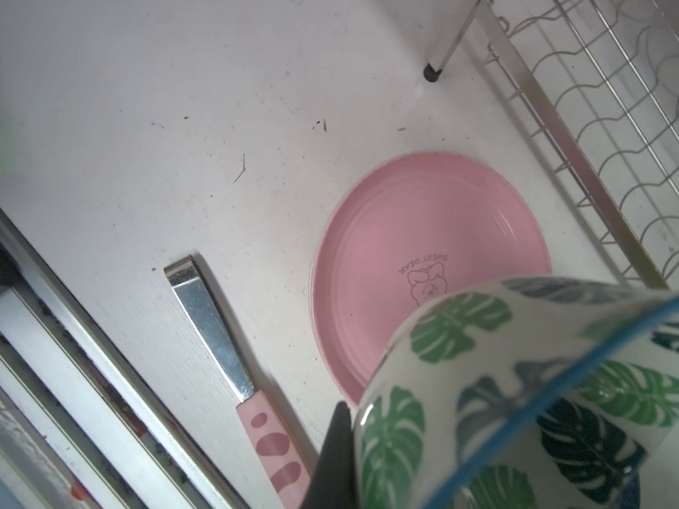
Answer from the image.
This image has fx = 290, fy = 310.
The surface at 96,304 — depth in inches? Digits only. 8.9
Kindly provide the distance between the surface at 96,304 and the surface at 244,29. In inches, please. Digits only. 9.5
Please tell me the depth of the surface at 667,205 as seen from the camera. In inches, please. Digits only. 11.7
